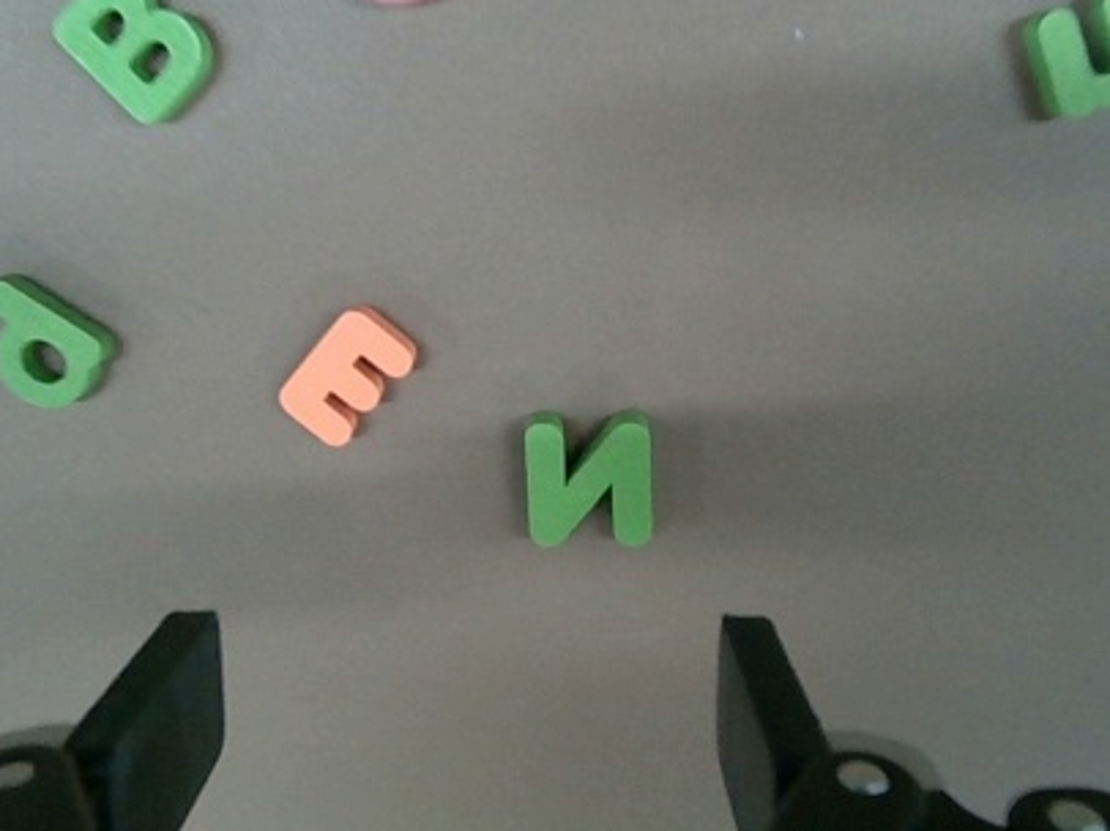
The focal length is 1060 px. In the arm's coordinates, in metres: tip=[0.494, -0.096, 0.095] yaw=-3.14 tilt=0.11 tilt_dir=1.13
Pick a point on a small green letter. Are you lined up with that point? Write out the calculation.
Small green letter: at (613, 471)
Going straight down, the gripper lands at: (511, 467)
Gap right in the image: about 0.025 m
Gap up in the image: about 0.002 m
Image right, in the arm's axes = (cos(yaw), sin(yaw)) = (cos(-3.14), sin(-3.14)) = (-1.000, -0.002)
Image up, in the arm's axes = (-sin(yaw), cos(yaw)) = (0.002, -1.000)
Move = gap right * image right + gap up * image up = 0.025 * (-1.000, -0.002) + 0.002 * (0.002, -1.000) = (-0.025, -0.002) m
Goal = tip + move = (0.494, -0.096) + (-0.025, -0.002) = (0.469, -0.098) m
Distance to move = sqrt((-0.025)^2 + (-0.002)^2) = 0.025 m
Lined up (within 0.02 m)? 0.025 >= 0.02, so no
